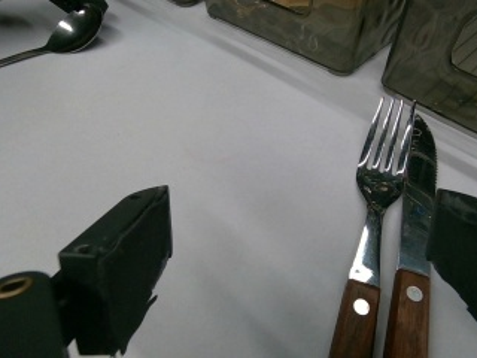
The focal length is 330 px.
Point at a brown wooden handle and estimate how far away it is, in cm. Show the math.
Position in the image: (355, 325)
Endpoints: (339, 318), (374, 325)
Size in pixels = sqrt((374 - 339)^2 + (325 - 318)^2) = 36 px
Physical size: about 1.3 cm
Distance = focal length * physical size / size in pixels = 330 * 1.3 / 36 = 11.9 cm
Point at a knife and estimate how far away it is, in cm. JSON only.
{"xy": [407, 319], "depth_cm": 11.7}
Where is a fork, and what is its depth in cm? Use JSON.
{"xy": [379, 175], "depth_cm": 16.7}
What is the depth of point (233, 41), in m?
0.256
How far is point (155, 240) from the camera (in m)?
0.079
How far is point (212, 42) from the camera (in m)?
0.256
